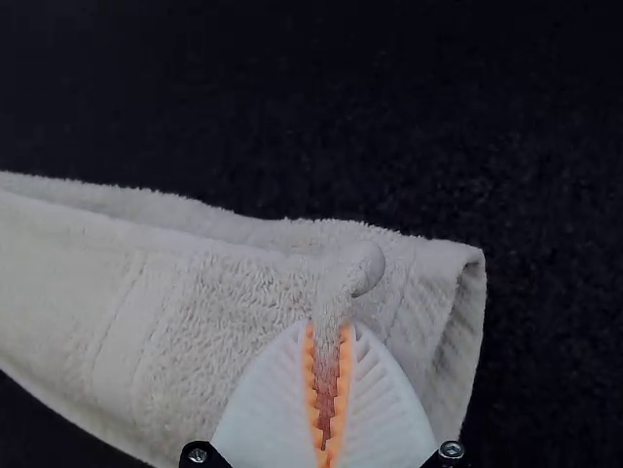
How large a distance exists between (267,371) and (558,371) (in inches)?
3.54

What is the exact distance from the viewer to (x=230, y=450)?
95 millimetres

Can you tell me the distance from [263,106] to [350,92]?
41 millimetres

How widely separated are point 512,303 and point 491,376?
0.02 m

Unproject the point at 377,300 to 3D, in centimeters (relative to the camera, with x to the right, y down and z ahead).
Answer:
(1.6, 1.5, 14.6)

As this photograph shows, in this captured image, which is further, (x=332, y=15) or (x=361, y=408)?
(x=332, y=15)

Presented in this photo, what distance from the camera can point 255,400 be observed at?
107 mm

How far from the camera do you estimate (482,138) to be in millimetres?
188

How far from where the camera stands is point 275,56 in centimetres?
24.6

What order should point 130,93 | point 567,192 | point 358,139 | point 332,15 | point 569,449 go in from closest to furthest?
point 569,449 → point 567,192 → point 358,139 → point 332,15 → point 130,93

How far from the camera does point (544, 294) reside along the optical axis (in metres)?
0.16

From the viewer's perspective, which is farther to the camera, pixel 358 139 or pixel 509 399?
pixel 358 139

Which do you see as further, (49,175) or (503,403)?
(49,175)

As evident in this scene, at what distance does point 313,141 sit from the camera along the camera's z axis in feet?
0.70

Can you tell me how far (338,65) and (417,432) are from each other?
0.573ft

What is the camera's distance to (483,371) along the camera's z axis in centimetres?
15.1

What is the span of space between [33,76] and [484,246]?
0.36 m

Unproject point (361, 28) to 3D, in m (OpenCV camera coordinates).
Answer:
(0.020, -0.101, 0.234)

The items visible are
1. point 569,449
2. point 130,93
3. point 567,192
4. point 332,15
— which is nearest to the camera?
point 569,449

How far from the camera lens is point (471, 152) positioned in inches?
7.36

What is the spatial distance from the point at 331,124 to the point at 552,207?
0.10m

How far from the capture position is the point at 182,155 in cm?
23.8

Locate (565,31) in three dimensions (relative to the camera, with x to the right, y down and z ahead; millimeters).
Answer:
(109, -94, 196)
